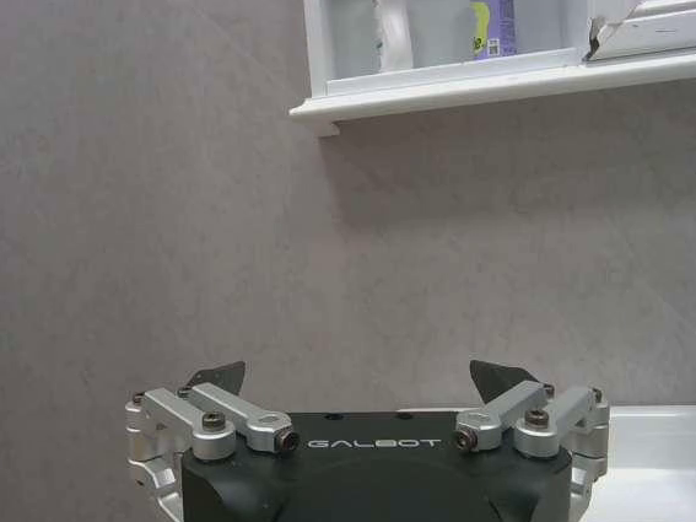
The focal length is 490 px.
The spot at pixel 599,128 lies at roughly 57.1 centimetres from the camera.
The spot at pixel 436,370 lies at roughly 63.3 centimetres from the camera.
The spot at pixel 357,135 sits 61.6 centimetres from the camera.
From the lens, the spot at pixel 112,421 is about 72.0 centimetres away.
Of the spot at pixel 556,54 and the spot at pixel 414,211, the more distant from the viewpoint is the spot at pixel 414,211.
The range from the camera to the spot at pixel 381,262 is 62.9 centimetres.
